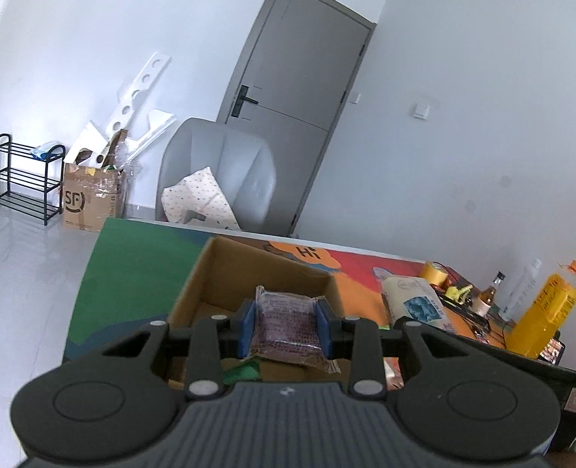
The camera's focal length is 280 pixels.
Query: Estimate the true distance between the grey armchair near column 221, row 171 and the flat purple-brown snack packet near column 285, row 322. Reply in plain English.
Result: The distance separating the grey armchair near column 221, row 171 and the flat purple-brown snack packet near column 285, row 322 is roughly 3.3 feet.
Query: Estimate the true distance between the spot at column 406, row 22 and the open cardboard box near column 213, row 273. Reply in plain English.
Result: The distance separating the spot at column 406, row 22 and the open cardboard box near column 213, row 273 is roughly 6.6 feet.
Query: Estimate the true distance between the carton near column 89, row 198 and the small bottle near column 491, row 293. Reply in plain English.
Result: The distance separating the carton near column 89, row 198 and the small bottle near column 491, row 293 is roughly 6.2 feet.
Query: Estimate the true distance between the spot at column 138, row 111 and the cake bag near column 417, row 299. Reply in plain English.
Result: The distance separating the spot at column 138, row 111 and the cake bag near column 417, row 299 is roughly 6.0 feet.
